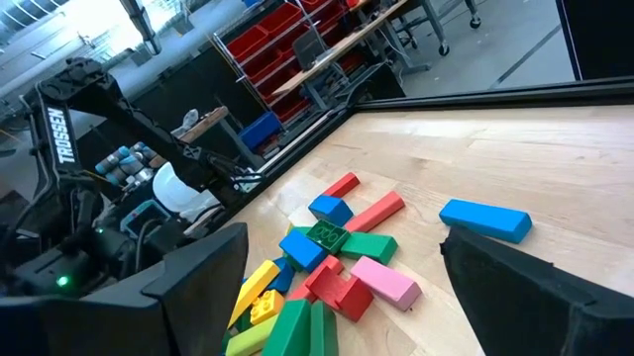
**From the middle of the image, which direction, right or left, should a sideways sweep go so that it meets the blue block @ <500, 222> on its way to the border?
(A) left
(B) right**
B

**Working rightmost-first in the camera view, which should be grasped before the other, the blue block @ <500, 222> or the green block @ <322, 337>?
(A) the green block
(B) the blue block**
B

**If this photo were flipped upside down, would the blue block @ <500, 222> appear below the green block @ <322, 337>?
(A) yes
(B) no**
A

